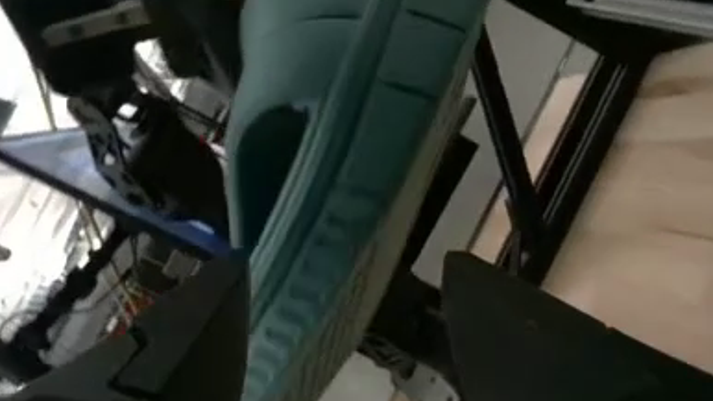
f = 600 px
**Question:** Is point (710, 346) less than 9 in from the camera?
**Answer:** No

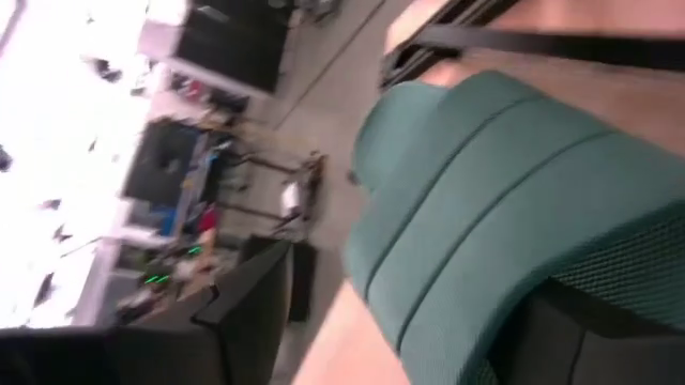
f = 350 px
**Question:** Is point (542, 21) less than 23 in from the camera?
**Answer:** Yes

